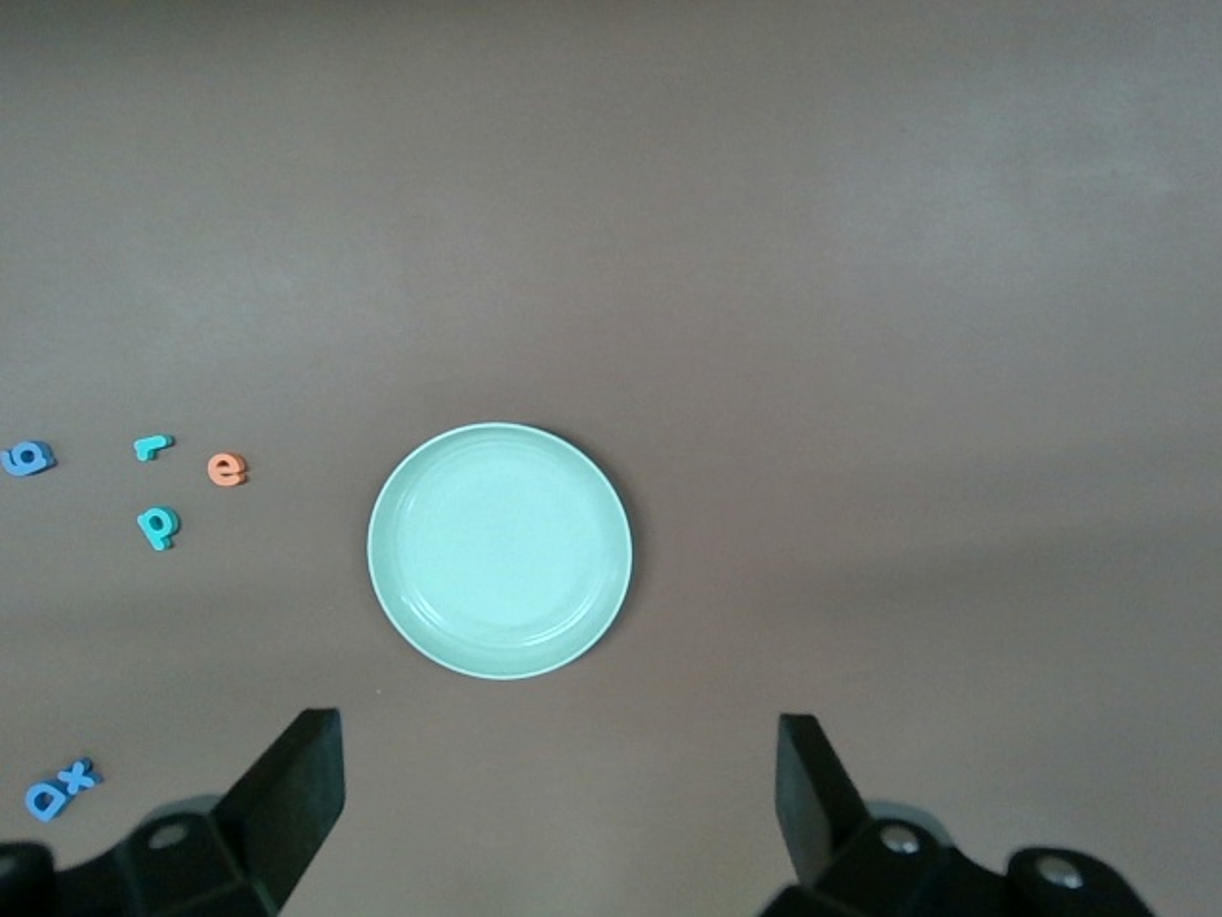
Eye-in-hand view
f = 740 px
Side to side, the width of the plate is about 7.8 inches.
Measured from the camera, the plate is 22.5 inches away.
